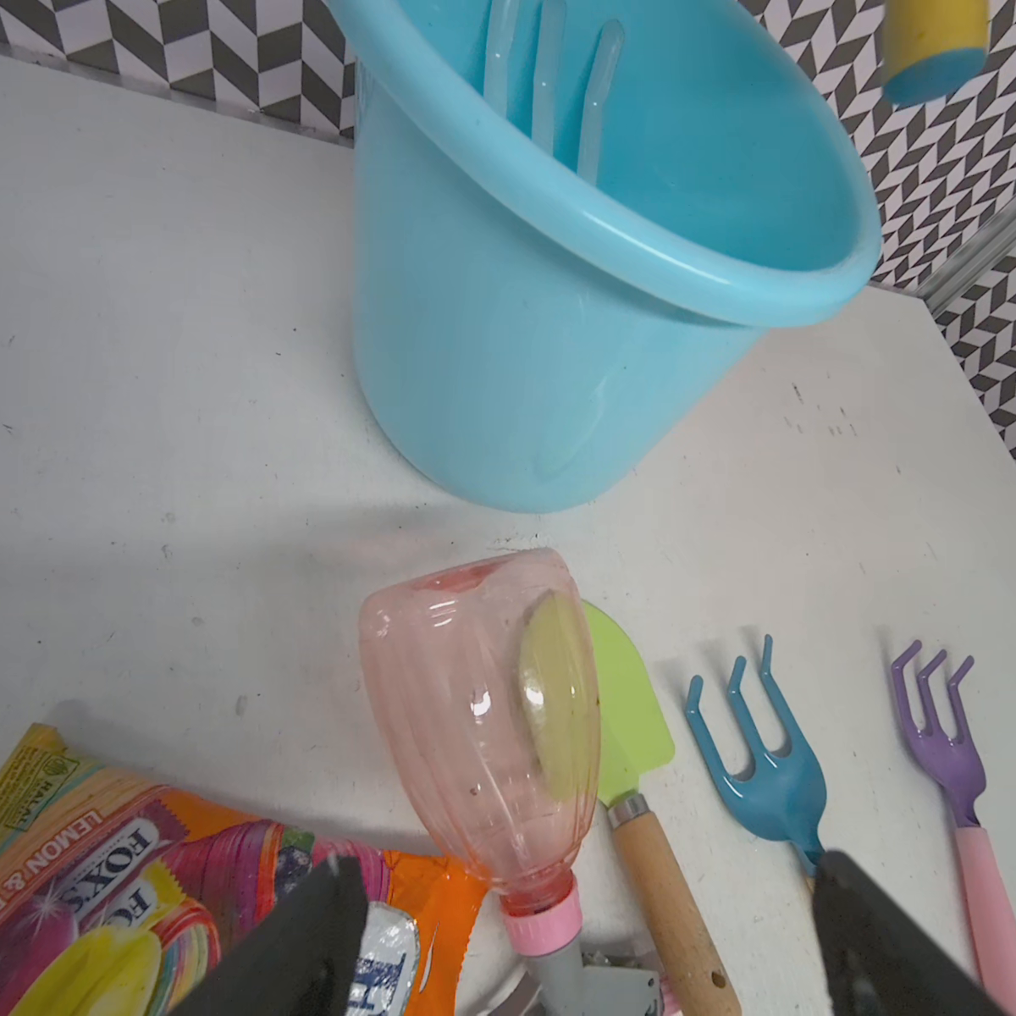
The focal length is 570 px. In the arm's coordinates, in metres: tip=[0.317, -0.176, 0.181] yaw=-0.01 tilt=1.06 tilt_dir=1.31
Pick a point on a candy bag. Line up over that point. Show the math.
Candy bag: at (110, 880)
Spot straight below the gripper: (378, 885)
Gap right in the image ~ -0.086 m
Gap up in the image ~ 0.001 m
Image right, in the arm's axes = (cos(yaw), sin(yaw)) = (cos(-0.01), sin(-0.01)) = (1.000, -0.010)
Image up, in the arm's axes = (-sin(yaw), cos(yaw)) = (0.010, 1.000)
Move = gap right * image right + gap up * image up = -0.086 * (1.000, -0.010) + 0.001 * (0.010, 1.000) = (-0.086, 0.002) m
Target = tip + move = (0.317, -0.176) + (-0.086, 0.002) = (0.231, -0.174) m
Distance to move = sqrt((-0.086)**2 + 0.002**2) = 0.086 m
Lined up already (within 0.02 m)? 0.086 >= 0.02, so no
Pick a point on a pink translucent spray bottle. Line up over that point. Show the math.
Pink translucent spray bottle: at (477, 650)
Spot straight below the gripper: (378, 885)
Gap right in the image ~ 0.012 m
Gap up in the image ~ 0.067 m
Image right, in the arm's axes = (cos(yaw), sin(yaw)) = (cos(-0.01), sin(-0.01)) = (1.000, -0.010)
Image up, in the arm's axes = (-sin(yaw), cos(yaw)) = (0.010, 1.000)
Move = gap right * image right + gap up * image up = 0.012 * (1.000, -0.010) + 0.067 * (0.010, 1.000) = (0.013, 0.067) m
Target = tip + move = (0.317, -0.176) + (0.013, 0.067) = (0.330, -0.109) m
Distance to move = sqrt(0.013**2 + 0.067**2) = 0.068 m
Lined up already (within 0.02 m)? 0.068 >= 0.02, so no
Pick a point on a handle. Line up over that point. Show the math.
Handle: at (996, 940)
Spot straight below the gripper: (378, 885)
Gap right in the image ~ 0.342 m
Gap up in the image ~ -0.024 m
Image right, in the arm's axes = (cos(yaw), sin(yaw)) = (cos(-0.01), sin(-0.01)) = (1.000, -0.010)
Image up, in the arm's axes = (-sin(yaw), cos(yaw)) = (0.010, 1.000)
Move = gap right * image right + gap up * image up = 0.342 * (1.000, -0.010) + (-0.024) * (0.010, 1.000) = (0.342, -0.027) m
Target = tip + move = (0.317, -0.176) + (0.342, -0.027) = (0.659, -0.203) m
Distance to move = sqrt(0.342**2 + (-0.027)**2) = 0.343 m
Lined up already (within 0.02 m)? 0.343 >= 0.02, so no
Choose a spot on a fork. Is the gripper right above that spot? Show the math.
Fork: at (946, 756)
Spot straight below the gripper: (378, 885)
Gap right in the image ~ 0.355 m
Gap up in the image ~ 0.072 m
Image right, in the arm's axes = (cos(yaw), sin(yaw)) = (cos(-0.01), sin(-0.01)) = (1.000, -0.010)
Image up, in the arm's axes = (-sin(yaw), cos(yaw)) = (0.010, 1.000)
Move = gap right * image right + gap up * image up = 0.355 * (1.000, -0.010) + 0.072 * (0.010, 1.000) = (0.356, 0.068) m
Target = tip + move = (0.317, -0.176) + (0.356, 0.068) = (0.673, -0.108) m
Distance to move = sqrt(0.356**2 + 0.068**2) = 0.362 m
Lined up (within 0.02 m)? 0.362 >= 0.02, so no
